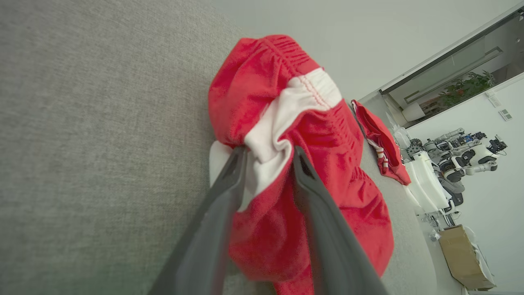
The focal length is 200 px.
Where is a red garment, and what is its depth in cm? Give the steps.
Pixel: (381, 139)
Edges: (372, 146), (392, 137)
Apparent size = √((392 - 372)² + (146 - 137)²) = 22 px
True size ≈ 4.2 cm
Depth = focal length · true size / apparent size = 200 · 4.2 / 22 = 38.2 cm
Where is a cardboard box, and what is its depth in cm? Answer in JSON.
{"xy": [464, 259], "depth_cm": 178.9}
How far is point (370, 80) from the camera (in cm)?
92.8
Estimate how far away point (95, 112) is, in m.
0.097
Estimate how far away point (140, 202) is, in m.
0.094
